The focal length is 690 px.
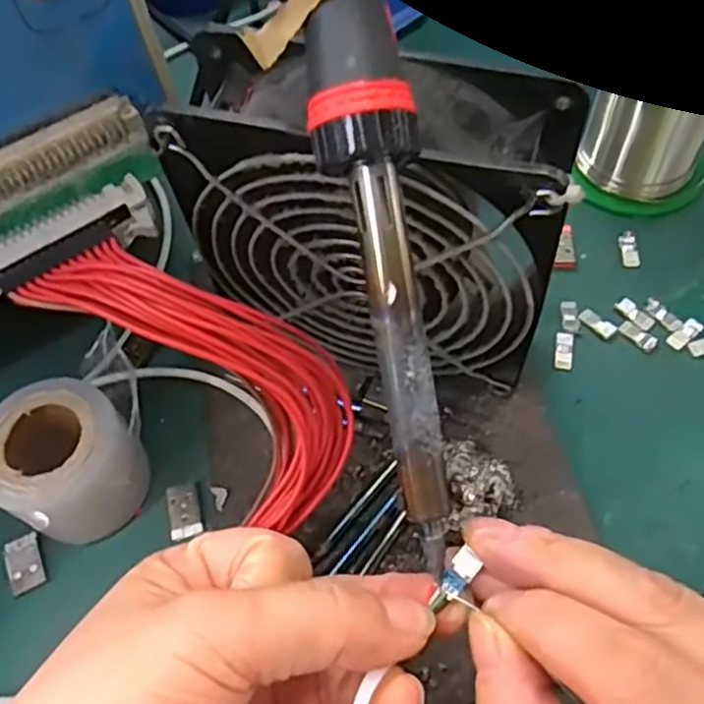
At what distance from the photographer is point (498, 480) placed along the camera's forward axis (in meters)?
0.226

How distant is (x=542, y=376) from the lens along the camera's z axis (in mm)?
276

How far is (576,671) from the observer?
0.139m

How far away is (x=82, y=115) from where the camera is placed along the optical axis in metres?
0.224

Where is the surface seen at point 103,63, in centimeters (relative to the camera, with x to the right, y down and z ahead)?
(-7.9, -9.2, 22.1)

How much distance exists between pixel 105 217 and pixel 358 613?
0.129 meters

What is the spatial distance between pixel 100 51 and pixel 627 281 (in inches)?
8.78

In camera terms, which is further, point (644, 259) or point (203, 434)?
point (644, 259)

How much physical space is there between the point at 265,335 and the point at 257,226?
45 millimetres

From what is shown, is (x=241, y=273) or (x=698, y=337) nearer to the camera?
(x=241, y=273)

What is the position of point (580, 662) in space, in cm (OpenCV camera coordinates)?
(4.6, 6.2, 13.9)

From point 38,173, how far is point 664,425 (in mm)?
239

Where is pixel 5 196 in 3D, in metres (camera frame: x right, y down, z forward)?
(-0.109, -0.049, 0.218)

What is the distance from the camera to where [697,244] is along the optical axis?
30.5cm

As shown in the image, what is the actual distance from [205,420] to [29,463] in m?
0.067

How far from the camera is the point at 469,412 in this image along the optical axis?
267mm

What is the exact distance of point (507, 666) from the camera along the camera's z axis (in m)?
0.156

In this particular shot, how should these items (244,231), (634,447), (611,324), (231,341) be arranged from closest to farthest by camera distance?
(231,341) → (244,231) → (634,447) → (611,324)

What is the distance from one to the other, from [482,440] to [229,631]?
0.470 feet

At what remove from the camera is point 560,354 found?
28.2 centimetres

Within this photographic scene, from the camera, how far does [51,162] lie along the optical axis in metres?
0.221

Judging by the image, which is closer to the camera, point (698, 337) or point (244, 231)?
point (244, 231)

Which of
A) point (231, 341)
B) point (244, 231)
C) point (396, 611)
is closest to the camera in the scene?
point (396, 611)
